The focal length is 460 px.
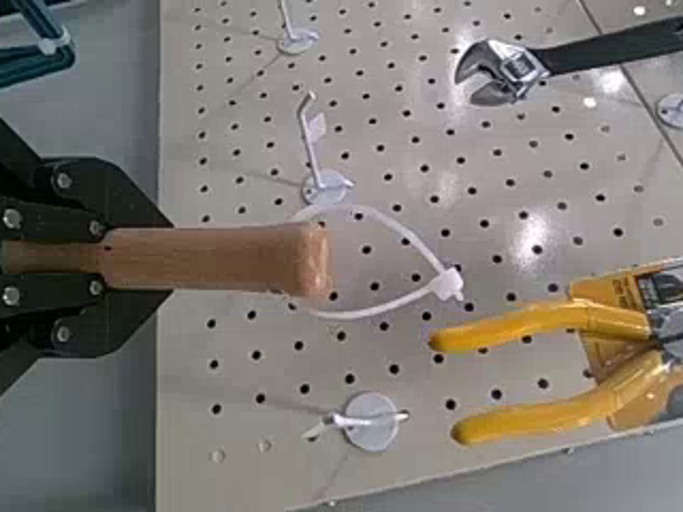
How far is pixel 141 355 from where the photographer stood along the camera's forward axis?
1.189 ft

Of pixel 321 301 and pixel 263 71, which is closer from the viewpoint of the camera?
pixel 321 301

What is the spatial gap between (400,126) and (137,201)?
28.3 centimetres

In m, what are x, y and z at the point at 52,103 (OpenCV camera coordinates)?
(-0.306, -0.162, 0.500)

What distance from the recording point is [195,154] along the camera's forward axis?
39.5 centimetres

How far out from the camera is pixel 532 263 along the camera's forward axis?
1.015 ft

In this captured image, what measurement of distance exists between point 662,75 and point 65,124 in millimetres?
558

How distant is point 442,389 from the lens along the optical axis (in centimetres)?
28.2

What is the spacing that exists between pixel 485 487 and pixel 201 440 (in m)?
0.180

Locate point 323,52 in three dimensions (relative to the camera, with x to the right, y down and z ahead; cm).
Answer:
(-1.7, -18.9, 42.8)

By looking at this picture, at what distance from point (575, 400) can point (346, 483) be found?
141mm

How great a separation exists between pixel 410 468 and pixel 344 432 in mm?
44

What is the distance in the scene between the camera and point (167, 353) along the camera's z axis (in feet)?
1.045

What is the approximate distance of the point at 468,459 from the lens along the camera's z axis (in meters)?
0.264

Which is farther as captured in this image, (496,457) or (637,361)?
(496,457)

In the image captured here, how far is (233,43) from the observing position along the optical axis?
0.452m

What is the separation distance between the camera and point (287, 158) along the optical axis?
0.378 meters

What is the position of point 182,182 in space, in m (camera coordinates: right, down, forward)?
(-0.130, -0.060, 0.384)

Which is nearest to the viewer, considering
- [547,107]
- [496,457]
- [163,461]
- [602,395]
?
[602,395]

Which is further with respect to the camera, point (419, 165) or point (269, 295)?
point (419, 165)

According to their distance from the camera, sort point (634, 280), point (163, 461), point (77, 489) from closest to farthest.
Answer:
1. point (634, 280)
2. point (163, 461)
3. point (77, 489)

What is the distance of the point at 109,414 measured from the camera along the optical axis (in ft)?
1.134

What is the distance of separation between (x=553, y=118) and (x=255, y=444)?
325mm
